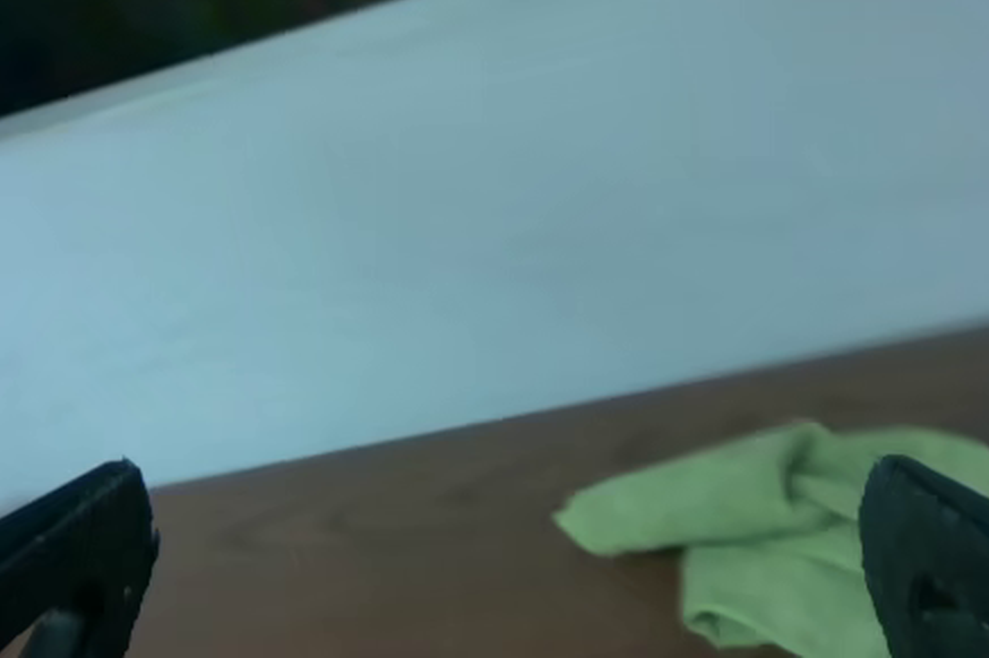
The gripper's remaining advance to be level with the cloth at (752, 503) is 10.6 inches.
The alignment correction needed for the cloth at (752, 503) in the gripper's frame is 6.1 inches to the right and 10.0 inches down.
